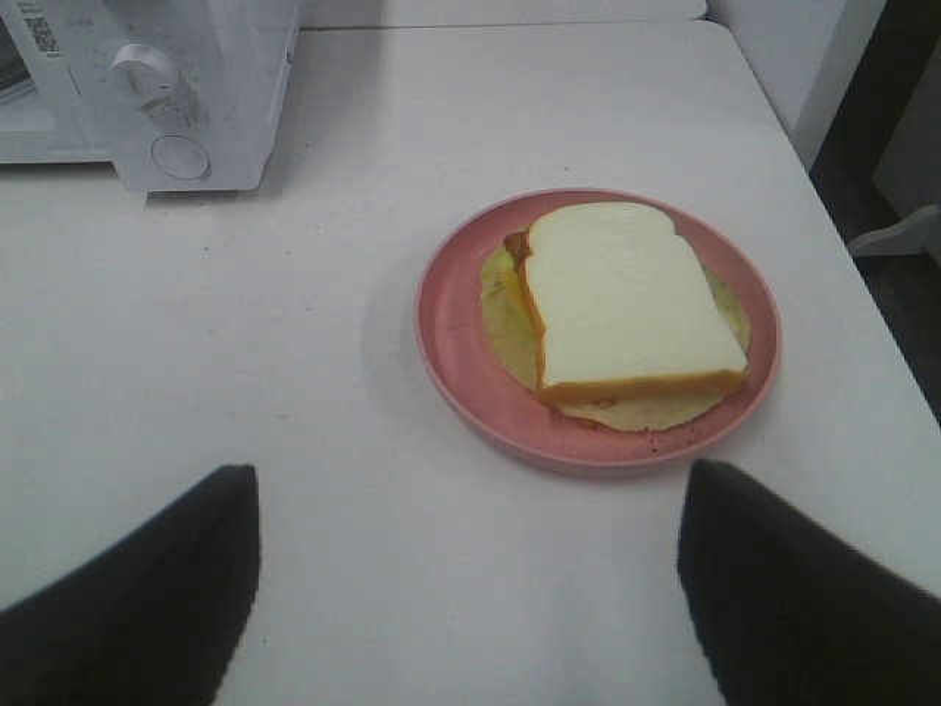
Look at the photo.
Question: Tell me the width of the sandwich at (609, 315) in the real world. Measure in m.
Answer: 0.143 m.

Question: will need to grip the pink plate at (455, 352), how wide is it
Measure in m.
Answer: 0.208 m.

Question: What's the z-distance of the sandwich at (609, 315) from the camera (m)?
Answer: 0.396 m.

